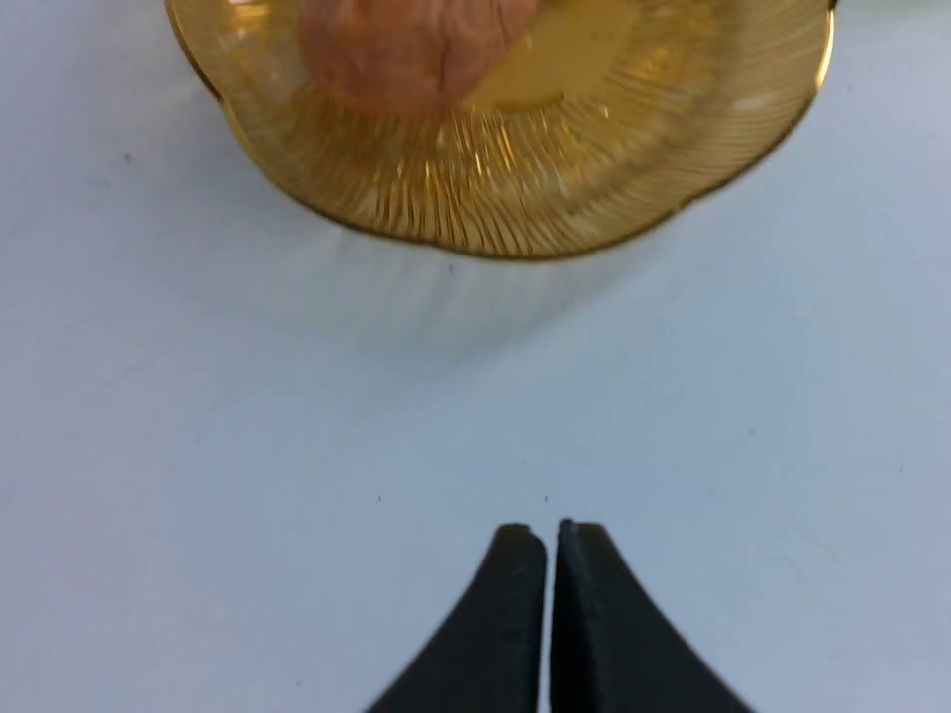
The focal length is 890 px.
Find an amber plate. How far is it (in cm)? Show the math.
Pixel: (526, 199)
Edges: (232, 130), (792, 130)
Size in pixels = 792 − 232 = 560 px
True size ≈ 21.3 cm
Depth = focal length × true size / size in pixels = 890 × 21.3 / 560 = 33.9 cm
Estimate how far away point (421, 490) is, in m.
0.36
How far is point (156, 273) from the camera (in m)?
0.36
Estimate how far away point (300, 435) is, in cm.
36.0
